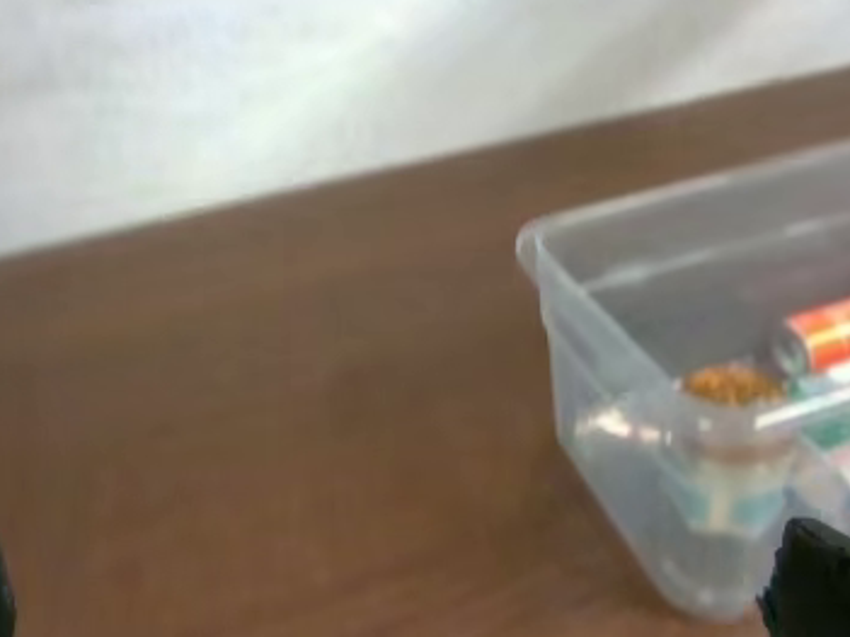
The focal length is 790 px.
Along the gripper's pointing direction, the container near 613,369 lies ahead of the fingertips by 13.5 centimetres.
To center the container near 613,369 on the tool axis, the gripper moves 6.7 centimetres to the right and 5.6 centimetres down.
